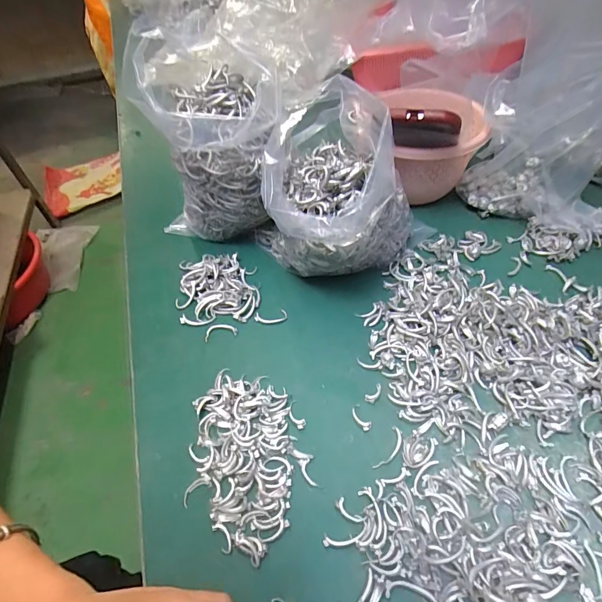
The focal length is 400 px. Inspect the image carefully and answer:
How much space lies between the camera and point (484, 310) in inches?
13.93

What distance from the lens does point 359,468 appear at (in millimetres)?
285

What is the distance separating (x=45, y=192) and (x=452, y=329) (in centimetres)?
200.2

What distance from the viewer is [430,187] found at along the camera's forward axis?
1.446 feet

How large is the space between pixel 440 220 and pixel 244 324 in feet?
0.860

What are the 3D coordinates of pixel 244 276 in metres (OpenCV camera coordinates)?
(-0.059, -0.025, 0.416)

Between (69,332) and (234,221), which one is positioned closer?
(234,221)

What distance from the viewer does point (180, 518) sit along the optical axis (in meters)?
0.271

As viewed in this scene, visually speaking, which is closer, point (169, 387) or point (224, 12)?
point (169, 387)

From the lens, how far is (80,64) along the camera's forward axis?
2.193m

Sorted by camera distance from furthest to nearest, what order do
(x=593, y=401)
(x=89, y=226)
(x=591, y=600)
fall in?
(x=89, y=226), (x=593, y=401), (x=591, y=600)

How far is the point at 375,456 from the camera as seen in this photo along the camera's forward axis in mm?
291

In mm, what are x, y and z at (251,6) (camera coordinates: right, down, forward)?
(-80, -477, 649)

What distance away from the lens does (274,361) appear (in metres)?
0.348

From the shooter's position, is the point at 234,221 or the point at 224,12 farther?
the point at 224,12

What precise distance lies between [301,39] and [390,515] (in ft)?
1.822

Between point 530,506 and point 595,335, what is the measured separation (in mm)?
159

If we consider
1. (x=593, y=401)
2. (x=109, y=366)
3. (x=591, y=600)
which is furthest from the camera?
(x=109, y=366)

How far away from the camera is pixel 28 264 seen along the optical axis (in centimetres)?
131.2

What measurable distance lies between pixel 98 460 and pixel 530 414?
105.0 cm

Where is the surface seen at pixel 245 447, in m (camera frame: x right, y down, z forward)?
(-0.041, 0.108, 0.297)

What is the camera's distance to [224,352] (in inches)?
14.14

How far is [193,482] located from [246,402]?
0.220 feet
